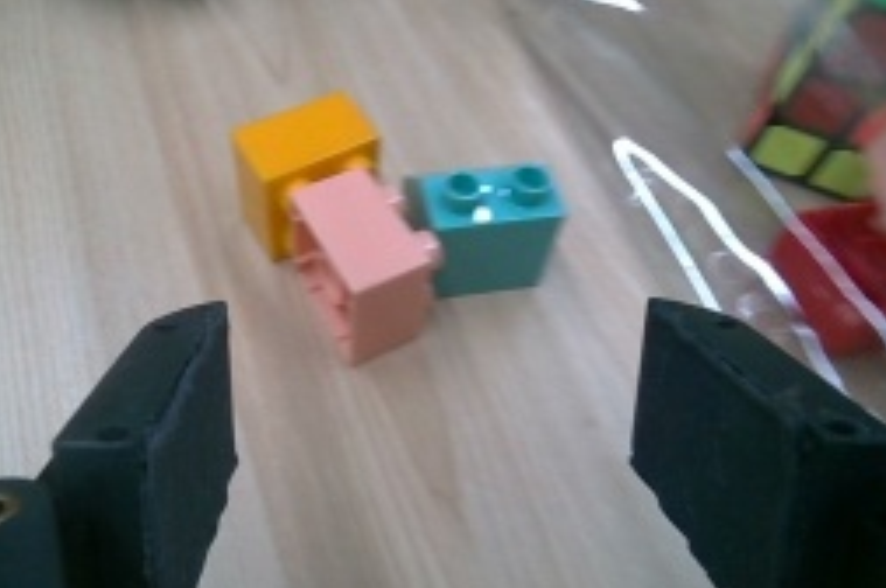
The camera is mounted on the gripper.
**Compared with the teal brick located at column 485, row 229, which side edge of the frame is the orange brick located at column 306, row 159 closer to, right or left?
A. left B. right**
A.

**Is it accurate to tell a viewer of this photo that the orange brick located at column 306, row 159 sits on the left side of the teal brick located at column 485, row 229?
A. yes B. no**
A.

